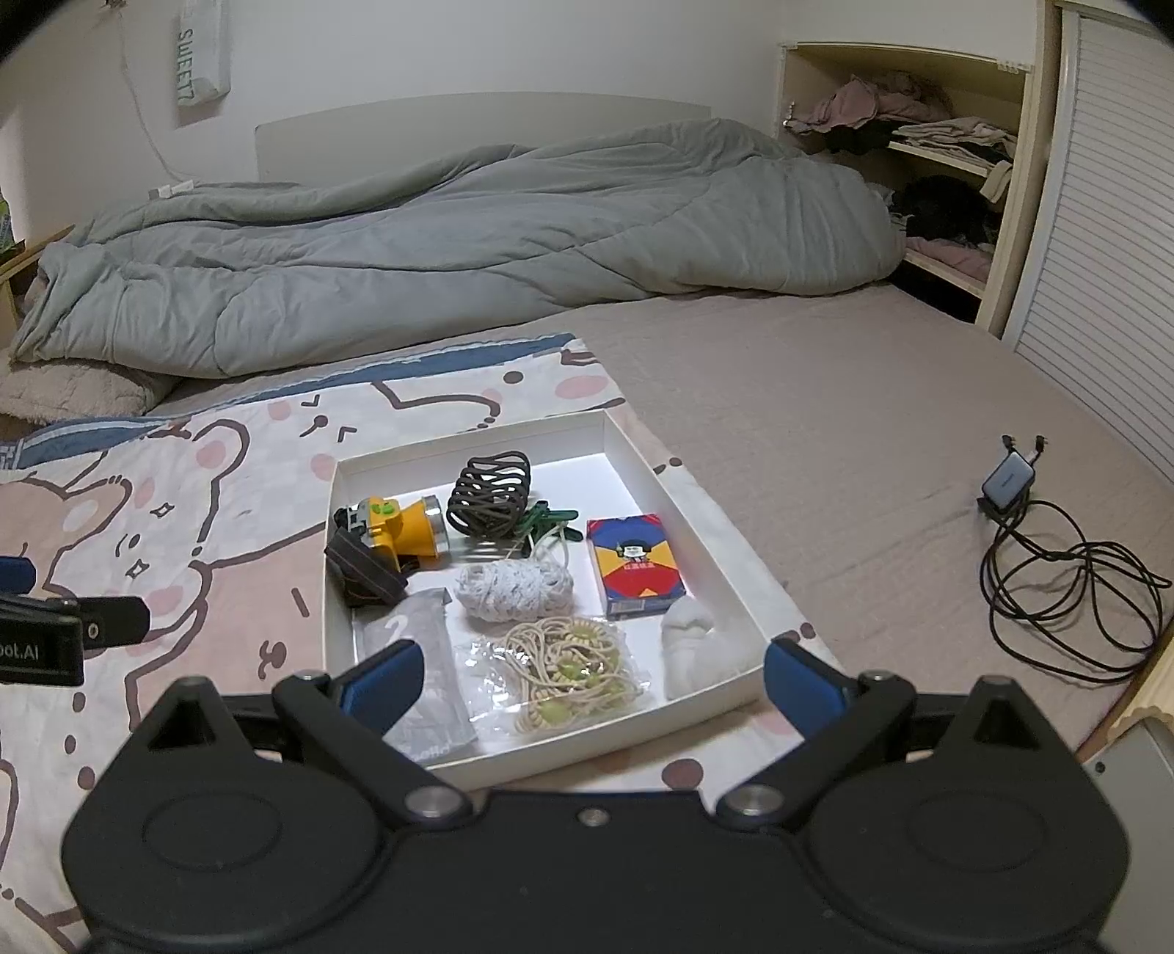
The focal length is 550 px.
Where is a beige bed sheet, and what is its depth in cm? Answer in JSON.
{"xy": [841, 425], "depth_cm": 63.5}
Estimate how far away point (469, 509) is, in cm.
42.7
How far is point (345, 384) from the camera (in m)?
0.643
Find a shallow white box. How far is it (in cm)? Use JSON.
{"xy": [588, 468], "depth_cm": 53.8}
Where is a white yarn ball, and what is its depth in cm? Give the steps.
Pixel: (507, 591)
Edge pixels: (455, 590), (572, 590)
Size in pixels = 572 − 455 = 117 px
Real size ≈ 8.2 cm
Depth = focal length × real size ÷ size in pixels = 550 × 8.2 ÷ 117 = 38.5 cm
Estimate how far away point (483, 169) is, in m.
0.985
